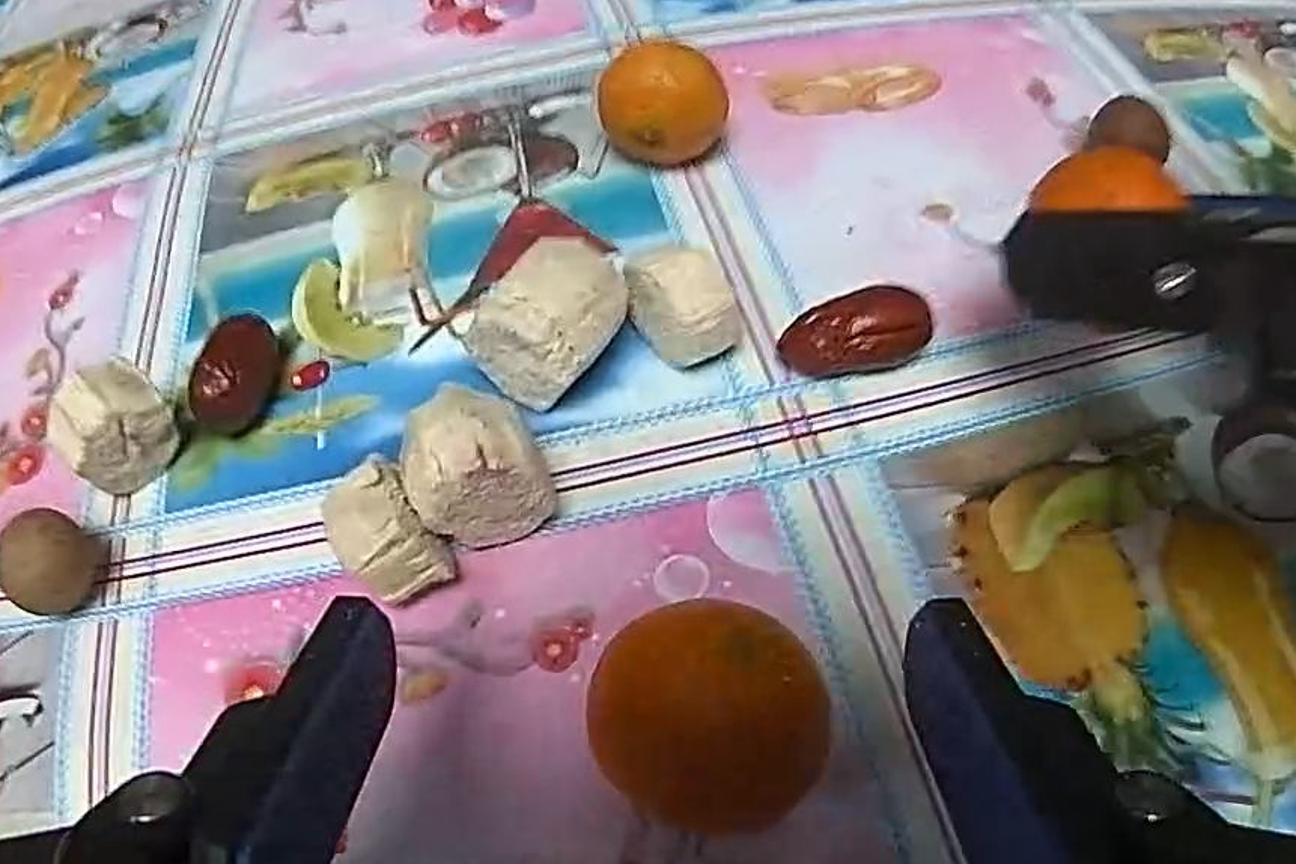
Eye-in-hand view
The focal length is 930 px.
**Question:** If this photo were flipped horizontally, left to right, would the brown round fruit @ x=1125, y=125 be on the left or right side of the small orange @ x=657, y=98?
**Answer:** left

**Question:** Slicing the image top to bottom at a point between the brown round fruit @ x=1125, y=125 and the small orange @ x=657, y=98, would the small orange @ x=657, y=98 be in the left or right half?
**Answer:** left

